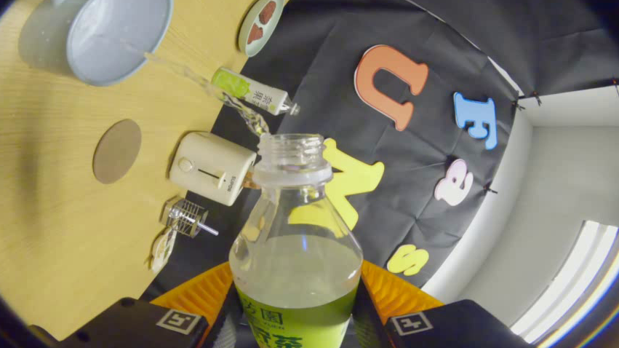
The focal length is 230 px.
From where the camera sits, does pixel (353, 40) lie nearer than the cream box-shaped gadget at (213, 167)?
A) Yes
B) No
B
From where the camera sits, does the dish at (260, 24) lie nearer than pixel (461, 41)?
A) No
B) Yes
B
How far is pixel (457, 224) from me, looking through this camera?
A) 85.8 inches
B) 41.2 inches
B
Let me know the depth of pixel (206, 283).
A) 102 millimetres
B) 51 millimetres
A
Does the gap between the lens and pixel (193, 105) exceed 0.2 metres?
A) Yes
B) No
A
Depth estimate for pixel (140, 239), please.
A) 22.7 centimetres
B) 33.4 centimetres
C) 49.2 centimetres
C
